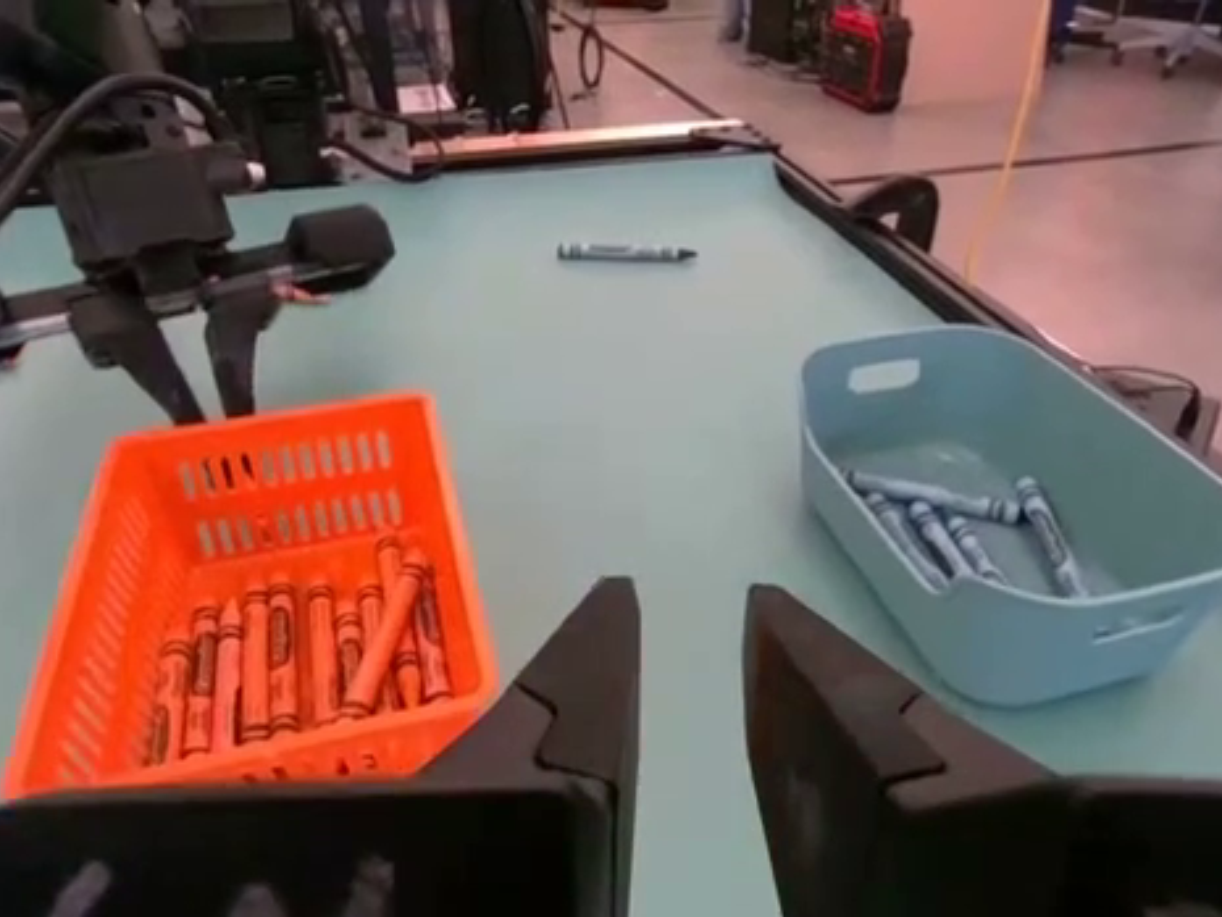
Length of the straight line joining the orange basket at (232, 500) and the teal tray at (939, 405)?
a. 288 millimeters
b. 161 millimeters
a

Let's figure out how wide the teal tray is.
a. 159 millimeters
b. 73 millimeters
a

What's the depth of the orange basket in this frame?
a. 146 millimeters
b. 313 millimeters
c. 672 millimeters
b

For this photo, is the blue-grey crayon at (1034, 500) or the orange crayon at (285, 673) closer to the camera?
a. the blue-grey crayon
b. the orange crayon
b

